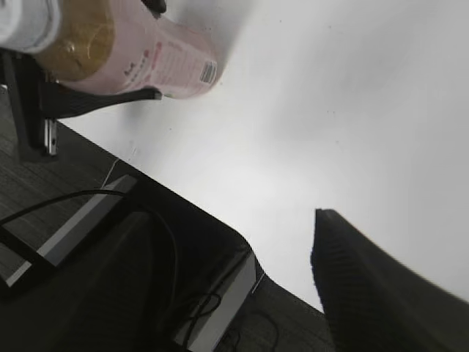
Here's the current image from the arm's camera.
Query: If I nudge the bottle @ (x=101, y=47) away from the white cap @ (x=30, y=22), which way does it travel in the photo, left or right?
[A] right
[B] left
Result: A
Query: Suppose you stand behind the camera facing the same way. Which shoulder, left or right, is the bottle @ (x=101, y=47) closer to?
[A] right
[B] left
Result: B
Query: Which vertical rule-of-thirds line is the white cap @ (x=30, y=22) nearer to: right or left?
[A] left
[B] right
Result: A
